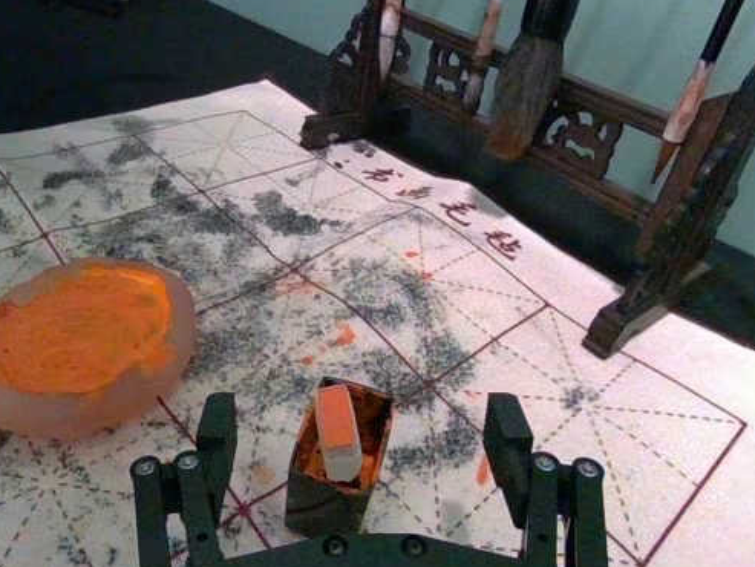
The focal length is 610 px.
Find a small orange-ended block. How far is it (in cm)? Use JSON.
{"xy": [331, 400], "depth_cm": 16.8}
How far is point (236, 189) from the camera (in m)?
0.396
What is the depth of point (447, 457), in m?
0.239
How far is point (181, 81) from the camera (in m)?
0.545
